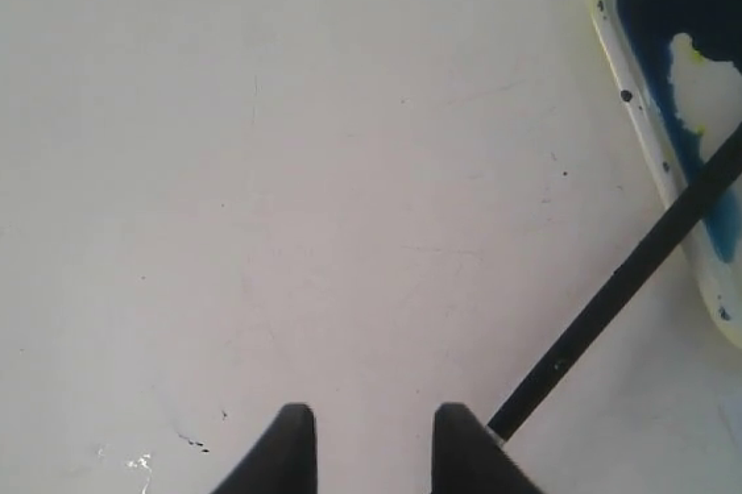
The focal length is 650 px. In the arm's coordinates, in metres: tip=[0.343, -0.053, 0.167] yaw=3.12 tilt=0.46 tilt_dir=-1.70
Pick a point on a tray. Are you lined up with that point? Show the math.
Tray: pixel (685, 108)
Going straight down, the gripper lands at: (349, 388)
Gap right in the image ~ 0.144 m
Gap up in the image ~ 0.121 m
Image right, in the arm's axes = (cos(yaw), sin(yaw)) = (cos(3.12), sin(3.12)) = (-1.000, 0.022)
Image up, in the arm's axes = (-sin(yaw), cos(yaw)) = (-0.022, -1.000)
Move = gap right * image right + gap up * image up = 0.144 * (-1.000, 0.022) + 0.121 * (-0.022, -1.000) = (-0.147, -0.118) m
Goal = tip + move = (0.343, -0.053) + (-0.147, -0.118) = (0.196, -0.171) m
Length of the move = sqrt((-0.147)**2 + (-0.118)**2) = 0.189 m
Lined up (within 0.02 m)? 0.189 >= 0.02, so no
